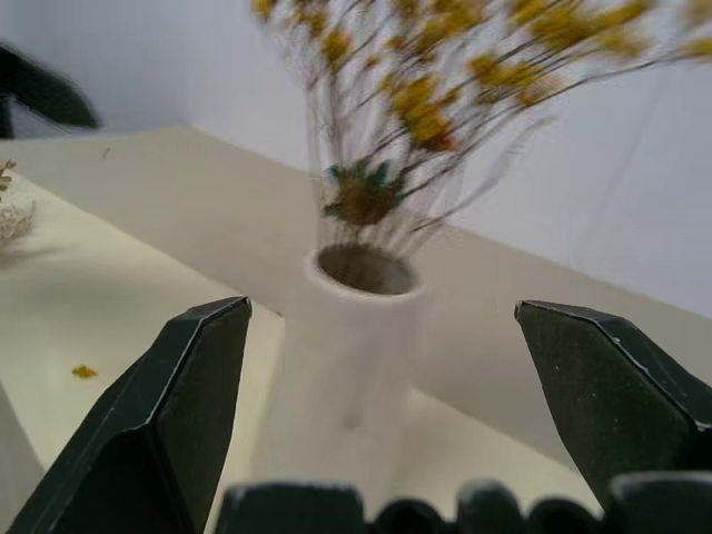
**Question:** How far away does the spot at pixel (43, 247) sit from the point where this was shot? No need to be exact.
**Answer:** 46 cm

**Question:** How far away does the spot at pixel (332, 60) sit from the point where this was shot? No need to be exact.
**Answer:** 21 cm

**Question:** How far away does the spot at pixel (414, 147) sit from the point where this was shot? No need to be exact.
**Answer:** 18 cm

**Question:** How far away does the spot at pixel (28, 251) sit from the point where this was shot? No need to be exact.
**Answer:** 44 cm

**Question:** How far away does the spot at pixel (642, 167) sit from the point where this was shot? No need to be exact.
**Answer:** 56 cm

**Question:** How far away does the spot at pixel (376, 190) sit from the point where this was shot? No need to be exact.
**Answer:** 20 cm

